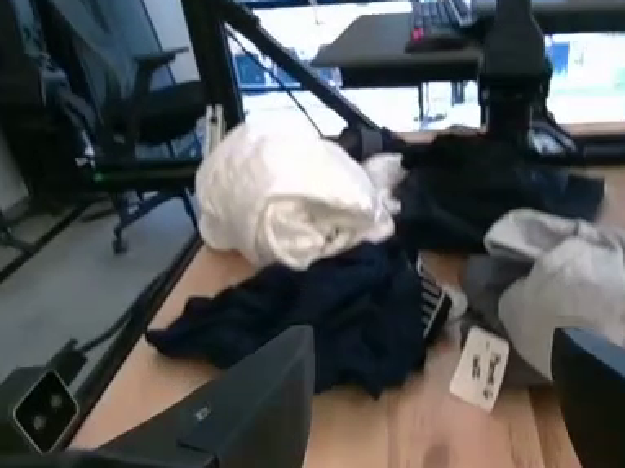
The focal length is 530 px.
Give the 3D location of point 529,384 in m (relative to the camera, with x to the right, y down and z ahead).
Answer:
(0.152, 0.105, 0.347)

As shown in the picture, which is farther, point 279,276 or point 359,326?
point 279,276

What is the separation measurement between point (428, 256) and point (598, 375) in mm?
446

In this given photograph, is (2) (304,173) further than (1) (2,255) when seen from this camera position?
No

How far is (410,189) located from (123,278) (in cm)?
217.8

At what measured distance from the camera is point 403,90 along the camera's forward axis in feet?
3.594

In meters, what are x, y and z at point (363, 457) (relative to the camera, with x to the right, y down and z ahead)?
(0.033, 0.142, 0.330)

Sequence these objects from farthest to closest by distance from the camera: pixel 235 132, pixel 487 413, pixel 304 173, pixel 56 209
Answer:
pixel 56 209 → pixel 235 132 → pixel 304 173 → pixel 487 413

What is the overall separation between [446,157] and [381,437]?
315mm

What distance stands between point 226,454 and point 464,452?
0.295m

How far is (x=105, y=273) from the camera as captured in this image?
8.445ft

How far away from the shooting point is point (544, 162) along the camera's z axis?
25.81 inches

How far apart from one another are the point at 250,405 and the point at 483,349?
0.328 metres

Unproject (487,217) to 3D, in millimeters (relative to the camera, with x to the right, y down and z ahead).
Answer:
(162, -15, 471)

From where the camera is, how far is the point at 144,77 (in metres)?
2.395

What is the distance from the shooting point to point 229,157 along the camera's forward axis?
542 millimetres

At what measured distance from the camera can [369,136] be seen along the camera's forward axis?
2.088 feet

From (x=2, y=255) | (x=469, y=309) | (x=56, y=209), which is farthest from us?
(x=56, y=209)

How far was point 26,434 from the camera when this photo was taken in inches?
13.99

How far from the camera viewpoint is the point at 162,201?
309.8 centimetres

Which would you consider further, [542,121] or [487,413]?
[542,121]

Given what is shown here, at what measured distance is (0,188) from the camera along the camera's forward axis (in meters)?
3.272

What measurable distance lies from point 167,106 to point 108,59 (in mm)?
353
